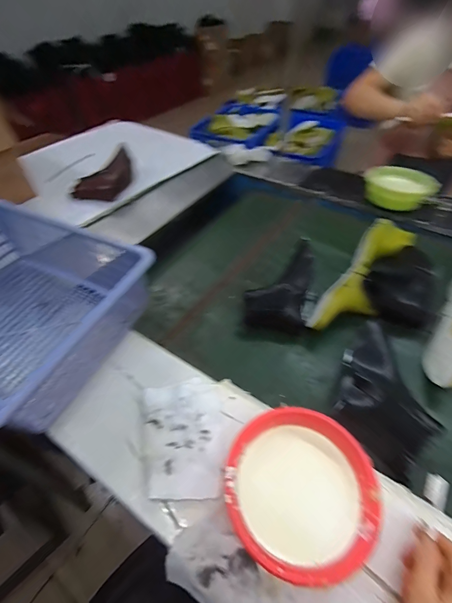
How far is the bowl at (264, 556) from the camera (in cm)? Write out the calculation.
Endpoints: (304, 408), (304, 587)
Actual span ≈ 24.4 cm
Apparent span = 587 − 408 = 179 px
Focal length ≈ 310 px
Depth = focal length × actual span / apparent span = 310 × 24.4 / 179 = 42.3 cm
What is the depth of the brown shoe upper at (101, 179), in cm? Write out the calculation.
Endpoints: (73, 198), (128, 153)
Actual span ≈ 23.9 cm
Apparent span = √((128 − 73)² + (198 − 153)²) = 71 px
Depth = focal length × actual span / apparent span = 310 × 23.9 / 71 = 104.4 cm
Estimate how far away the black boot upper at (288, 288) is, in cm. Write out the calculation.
Endpoints: (301, 238), (300, 332)
Actual span ≈ 21.7 cm
Apparent span = √((301 − 300)² + (332 − 238)²) = 94 px
Depth = focal length × actual span / apparent span = 310 × 21.7 / 94 = 71.6 cm
